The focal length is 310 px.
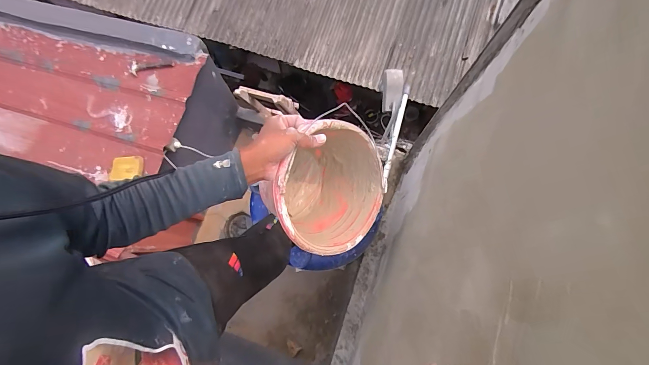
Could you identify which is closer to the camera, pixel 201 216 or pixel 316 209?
pixel 316 209

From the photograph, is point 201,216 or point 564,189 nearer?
point 564,189

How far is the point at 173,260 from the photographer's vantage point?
55.7 cm

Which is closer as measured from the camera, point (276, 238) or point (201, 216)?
point (276, 238)

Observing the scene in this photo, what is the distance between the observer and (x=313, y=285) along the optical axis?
221.2 centimetres

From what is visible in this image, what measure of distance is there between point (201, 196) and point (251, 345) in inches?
72.88

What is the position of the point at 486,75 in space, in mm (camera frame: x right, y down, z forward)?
(521, -344, 1010)

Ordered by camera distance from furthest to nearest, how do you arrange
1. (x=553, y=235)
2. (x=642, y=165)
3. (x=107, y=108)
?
(x=107, y=108)
(x=553, y=235)
(x=642, y=165)

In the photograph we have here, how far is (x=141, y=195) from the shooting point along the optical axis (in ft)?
1.381

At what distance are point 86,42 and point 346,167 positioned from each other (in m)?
1.827

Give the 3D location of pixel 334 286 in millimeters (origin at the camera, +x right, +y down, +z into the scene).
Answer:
(72, 731, 2217)

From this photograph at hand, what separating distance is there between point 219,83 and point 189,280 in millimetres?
1708

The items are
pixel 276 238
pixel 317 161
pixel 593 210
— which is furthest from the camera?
pixel 276 238

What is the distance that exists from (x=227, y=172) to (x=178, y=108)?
1.295 meters

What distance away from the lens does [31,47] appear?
176.0cm

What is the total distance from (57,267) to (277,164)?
295 millimetres

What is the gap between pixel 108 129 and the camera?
5.136 ft

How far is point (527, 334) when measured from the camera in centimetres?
43.9

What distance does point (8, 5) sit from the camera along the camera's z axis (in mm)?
1746

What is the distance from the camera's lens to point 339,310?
218.5 cm

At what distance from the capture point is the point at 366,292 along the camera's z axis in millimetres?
1957

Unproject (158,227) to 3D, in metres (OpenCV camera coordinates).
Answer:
(-0.236, 0.064, 0.448)

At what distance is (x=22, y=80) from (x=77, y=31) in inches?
15.98
